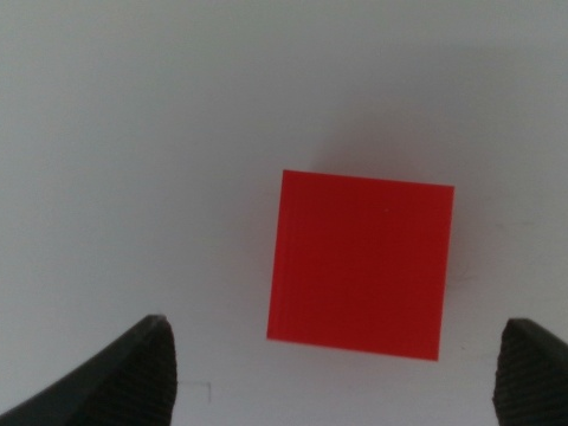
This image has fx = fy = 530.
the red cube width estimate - 5.0 cm.
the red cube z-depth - 15.5 cm.
